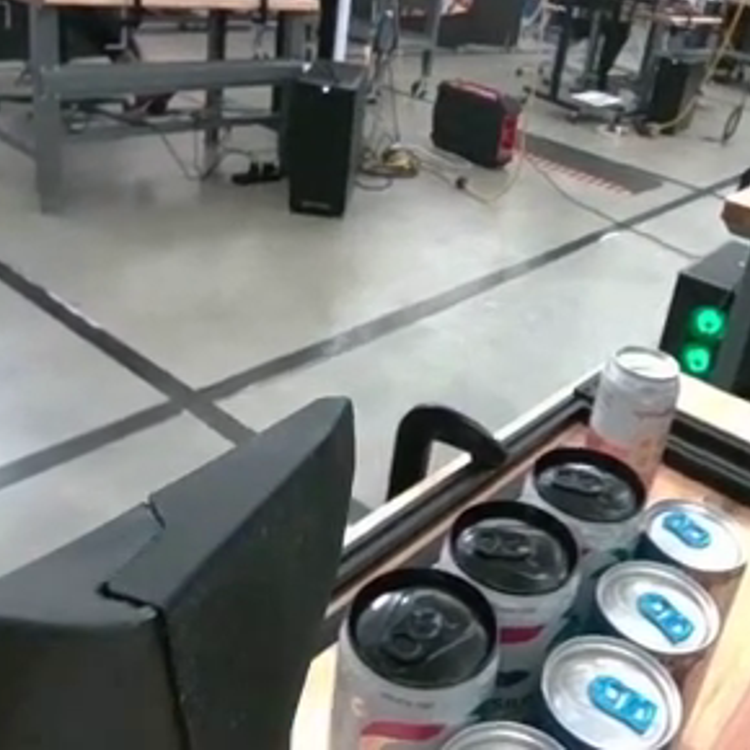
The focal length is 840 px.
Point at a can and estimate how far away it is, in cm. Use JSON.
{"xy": [420, 629], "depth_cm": 29.6}
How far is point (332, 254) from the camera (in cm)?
342.5
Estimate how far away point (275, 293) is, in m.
3.02
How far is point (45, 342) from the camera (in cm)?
244.5
